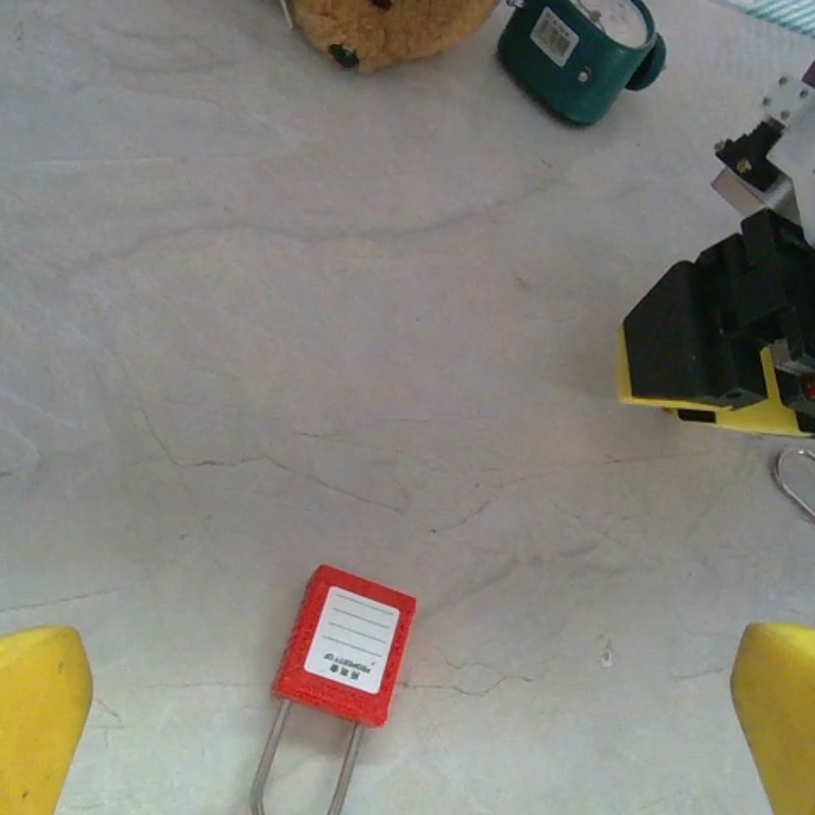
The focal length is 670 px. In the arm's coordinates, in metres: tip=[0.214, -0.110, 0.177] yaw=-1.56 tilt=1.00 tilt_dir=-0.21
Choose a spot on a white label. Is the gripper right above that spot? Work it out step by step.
White label: at (345, 637)
Going straight down, the gripper lands at: (254, 732)
Error right in the image ≈ 0.025 m
Error up in the image ≈ 0.030 m
Image right, in the arm's axes = (cos(yaw), sin(yaw)) = (cos(-1.56), sin(-1.56)) = (0.011, -1.000)
Image up, in the arm's axes = (-sin(yaw), cos(yaw)) = (1.000, 0.011)
Move = error right × image right + error up × image up = 0.025 × (0.011, -1.000) + 0.030 × (1.000, 0.011) = (0.030, -0.025) m
Goal = tip + move = (0.214, -0.110) + (0.030, -0.025) = (0.244, -0.135) m
Length of the move = √(0.030² + (-0.025)²) = 0.039 m
Lined up (within 0.02 m)? 0.039 ≥ 0.02, so no
